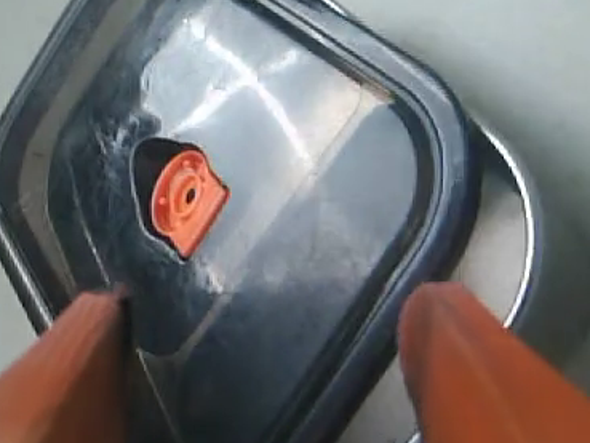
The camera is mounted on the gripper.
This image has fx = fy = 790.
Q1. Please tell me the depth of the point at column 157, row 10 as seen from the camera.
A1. Approximately 30.6 cm.

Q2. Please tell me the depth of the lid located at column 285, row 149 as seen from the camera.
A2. Approximately 23.8 cm.

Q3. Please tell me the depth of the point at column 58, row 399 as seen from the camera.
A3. Approximately 8.6 cm.

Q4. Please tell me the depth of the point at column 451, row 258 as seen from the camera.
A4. Approximately 19.7 cm.

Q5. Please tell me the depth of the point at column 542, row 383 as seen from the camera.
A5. Approximately 9.1 cm.

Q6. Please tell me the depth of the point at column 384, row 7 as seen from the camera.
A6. Approximately 32.6 cm.

